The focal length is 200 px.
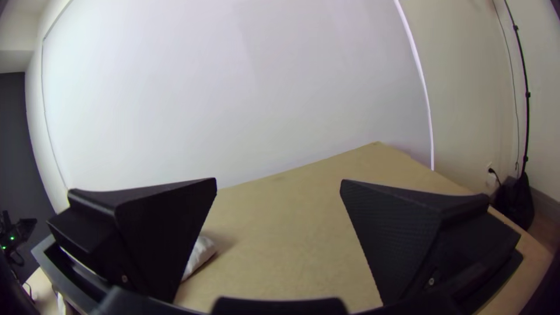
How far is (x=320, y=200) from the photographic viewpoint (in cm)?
36.1

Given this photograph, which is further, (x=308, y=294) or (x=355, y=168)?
(x=355, y=168)

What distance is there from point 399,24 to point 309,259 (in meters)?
0.744

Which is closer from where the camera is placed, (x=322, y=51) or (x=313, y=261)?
(x=313, y=261)

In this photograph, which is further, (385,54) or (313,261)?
(385,54)

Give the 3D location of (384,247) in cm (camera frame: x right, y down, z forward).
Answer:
(4.2, 4.5, 6.2)

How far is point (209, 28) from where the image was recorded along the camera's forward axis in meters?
0.533

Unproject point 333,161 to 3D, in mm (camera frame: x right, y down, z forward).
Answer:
(147, 75, 519)

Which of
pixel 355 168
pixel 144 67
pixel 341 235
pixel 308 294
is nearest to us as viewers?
pixel 308 294

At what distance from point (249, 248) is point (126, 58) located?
72.2 centimetres

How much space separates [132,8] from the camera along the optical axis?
49.4 cm

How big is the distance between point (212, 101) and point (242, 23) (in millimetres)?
256

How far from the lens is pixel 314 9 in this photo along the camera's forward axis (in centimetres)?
53.1

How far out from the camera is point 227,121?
22.90 inches

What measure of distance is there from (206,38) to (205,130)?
0.936 feet

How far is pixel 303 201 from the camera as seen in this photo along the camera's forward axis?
0.379 m

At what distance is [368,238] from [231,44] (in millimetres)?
593

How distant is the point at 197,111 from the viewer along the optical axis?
57.5 centimetres

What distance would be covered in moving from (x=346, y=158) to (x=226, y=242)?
1.195ft

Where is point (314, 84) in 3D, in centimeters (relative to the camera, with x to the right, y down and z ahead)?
(10.3, -14.1, 57.0)

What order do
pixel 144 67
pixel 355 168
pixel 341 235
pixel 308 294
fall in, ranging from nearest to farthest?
pixel 308 294 → pixel 341 235 → pixel 355 168 → pixel 144 67

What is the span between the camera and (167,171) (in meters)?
0.605

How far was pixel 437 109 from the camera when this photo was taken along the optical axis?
58.6 centimetres
